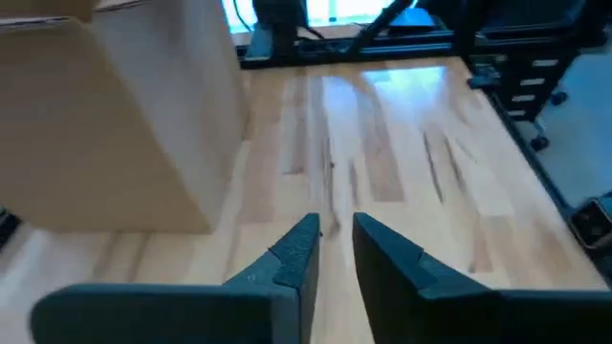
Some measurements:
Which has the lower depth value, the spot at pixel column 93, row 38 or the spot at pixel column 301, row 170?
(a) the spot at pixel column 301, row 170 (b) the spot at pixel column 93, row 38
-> b
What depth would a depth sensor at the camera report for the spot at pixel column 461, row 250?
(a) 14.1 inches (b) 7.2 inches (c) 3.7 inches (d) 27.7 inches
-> a
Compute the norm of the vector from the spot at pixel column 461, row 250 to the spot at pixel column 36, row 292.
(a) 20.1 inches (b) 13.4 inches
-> a
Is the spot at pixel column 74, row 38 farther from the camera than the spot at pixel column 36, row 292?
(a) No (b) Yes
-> a
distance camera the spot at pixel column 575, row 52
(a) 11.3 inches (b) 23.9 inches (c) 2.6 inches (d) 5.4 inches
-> b
